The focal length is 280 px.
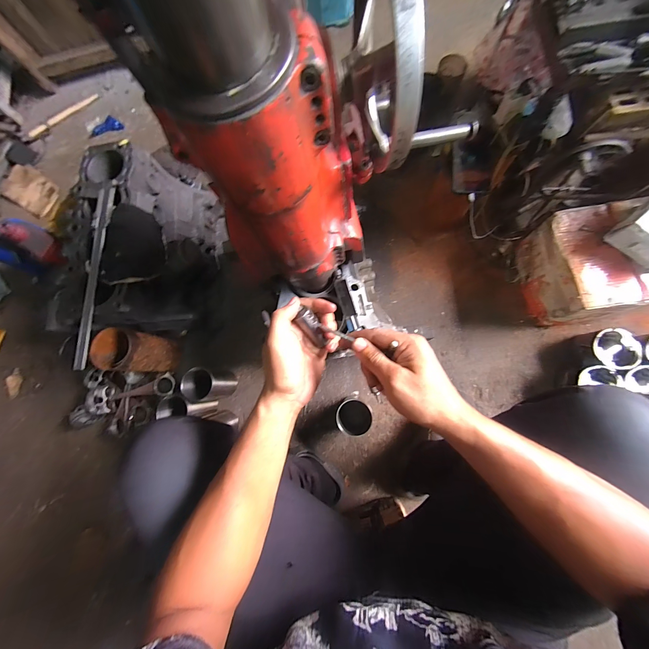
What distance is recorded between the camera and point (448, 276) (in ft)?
2.467

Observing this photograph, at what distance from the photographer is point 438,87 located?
642mm

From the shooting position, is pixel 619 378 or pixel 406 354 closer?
pixel 406 354

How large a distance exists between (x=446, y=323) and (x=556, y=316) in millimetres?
230

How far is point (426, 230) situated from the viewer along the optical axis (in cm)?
77.5

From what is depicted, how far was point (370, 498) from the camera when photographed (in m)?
0.674

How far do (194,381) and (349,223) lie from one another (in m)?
0.530

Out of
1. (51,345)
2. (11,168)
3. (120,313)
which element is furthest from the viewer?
(11,168)

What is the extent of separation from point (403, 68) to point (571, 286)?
1.973 ft

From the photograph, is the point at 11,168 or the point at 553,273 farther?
the point at 11,168

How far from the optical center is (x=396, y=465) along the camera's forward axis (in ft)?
2.242

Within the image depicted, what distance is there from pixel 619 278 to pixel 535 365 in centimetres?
24.4

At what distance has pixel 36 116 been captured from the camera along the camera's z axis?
3.306 ft

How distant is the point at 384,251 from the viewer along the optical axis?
788 millimetres

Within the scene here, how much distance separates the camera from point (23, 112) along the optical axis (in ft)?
3.349

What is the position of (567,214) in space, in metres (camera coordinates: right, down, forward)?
(0.521, -0.235, 0.592)

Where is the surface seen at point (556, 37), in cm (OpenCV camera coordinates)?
(36.1, -44.7, 43.0)

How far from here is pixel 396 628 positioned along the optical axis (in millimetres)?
275

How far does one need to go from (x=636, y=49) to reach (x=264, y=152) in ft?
2.055

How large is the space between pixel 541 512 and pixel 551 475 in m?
0.036

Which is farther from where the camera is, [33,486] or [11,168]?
[11,168]

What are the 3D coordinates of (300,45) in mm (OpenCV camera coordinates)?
(-14, -160, 159)

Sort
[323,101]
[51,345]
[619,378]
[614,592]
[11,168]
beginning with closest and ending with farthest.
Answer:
[323,101], [614,592], [619,378], [51,345], [11,168]
